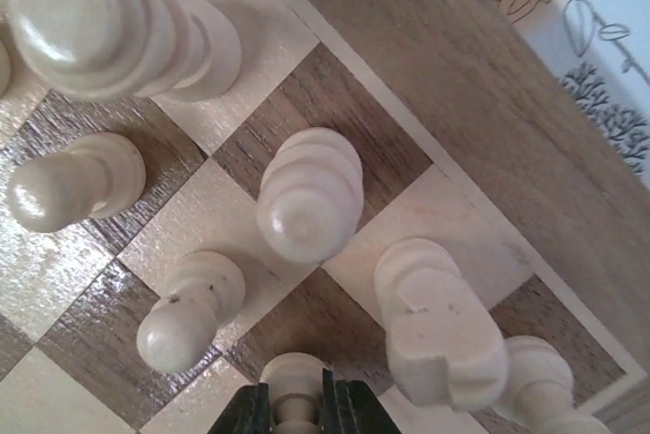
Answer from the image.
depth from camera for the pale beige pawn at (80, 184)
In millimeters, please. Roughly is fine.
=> 77 mm
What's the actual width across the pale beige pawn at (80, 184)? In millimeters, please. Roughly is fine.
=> 11 mm
